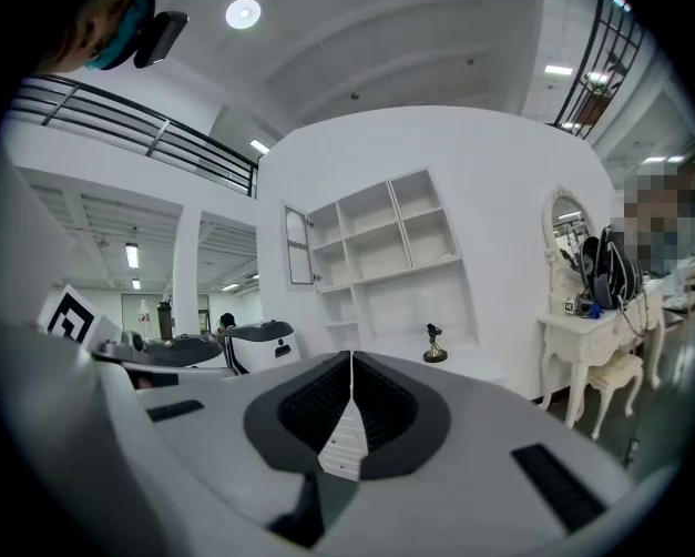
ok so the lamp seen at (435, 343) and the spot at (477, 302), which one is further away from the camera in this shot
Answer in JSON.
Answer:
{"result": "spot at (477, 302)"}
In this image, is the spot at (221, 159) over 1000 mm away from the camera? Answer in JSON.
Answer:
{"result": true}
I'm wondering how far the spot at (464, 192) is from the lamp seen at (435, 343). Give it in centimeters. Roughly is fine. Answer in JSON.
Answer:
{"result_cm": 108}
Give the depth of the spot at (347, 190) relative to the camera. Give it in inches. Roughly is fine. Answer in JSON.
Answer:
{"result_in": 57}
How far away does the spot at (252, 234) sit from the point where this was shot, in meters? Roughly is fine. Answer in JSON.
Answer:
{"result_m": 2.64}
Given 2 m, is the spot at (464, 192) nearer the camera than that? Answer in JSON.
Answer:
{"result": true}
